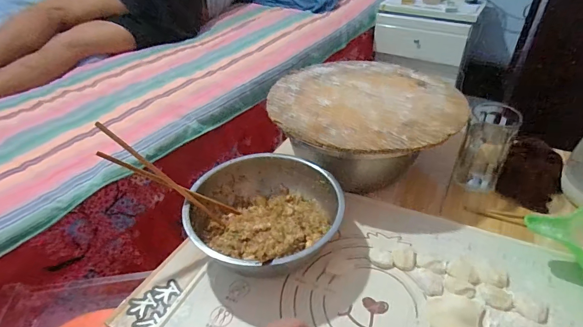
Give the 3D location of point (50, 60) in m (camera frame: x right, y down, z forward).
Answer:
(-0.794, -0.341, 1.186)

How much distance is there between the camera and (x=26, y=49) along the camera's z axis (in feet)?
3.788

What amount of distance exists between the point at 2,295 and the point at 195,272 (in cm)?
42.3

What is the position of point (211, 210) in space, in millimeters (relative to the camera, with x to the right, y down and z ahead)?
(-129, 76, 582)

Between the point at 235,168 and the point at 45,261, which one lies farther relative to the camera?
the point at 45,261

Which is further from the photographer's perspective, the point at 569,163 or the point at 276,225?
the point at 569,163

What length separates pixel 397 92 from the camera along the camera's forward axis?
0.682 m

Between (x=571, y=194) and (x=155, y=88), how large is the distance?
104.7 cm

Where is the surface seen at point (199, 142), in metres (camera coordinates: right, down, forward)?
(-0.247, -0.057, 0.973)

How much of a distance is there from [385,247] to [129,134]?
2.195ft

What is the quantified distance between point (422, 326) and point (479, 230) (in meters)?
0.204

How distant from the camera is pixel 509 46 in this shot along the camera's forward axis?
1.887 metres

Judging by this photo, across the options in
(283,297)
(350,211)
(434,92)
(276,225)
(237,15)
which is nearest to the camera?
(283,297)

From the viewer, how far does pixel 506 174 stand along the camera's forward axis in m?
0.660

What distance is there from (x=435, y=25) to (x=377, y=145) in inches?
56.53

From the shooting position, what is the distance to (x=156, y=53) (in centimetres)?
136.3

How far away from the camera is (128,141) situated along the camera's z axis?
0.871 meters

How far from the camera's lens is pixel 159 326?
0.463 metres

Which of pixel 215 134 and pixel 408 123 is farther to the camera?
pixel 215 134

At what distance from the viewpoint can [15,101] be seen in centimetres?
102.5

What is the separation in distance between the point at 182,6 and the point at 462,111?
1326 mm

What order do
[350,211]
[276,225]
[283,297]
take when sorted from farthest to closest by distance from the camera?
[350,211], [276,225], [283,297]

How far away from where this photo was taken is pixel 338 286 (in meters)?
0.500
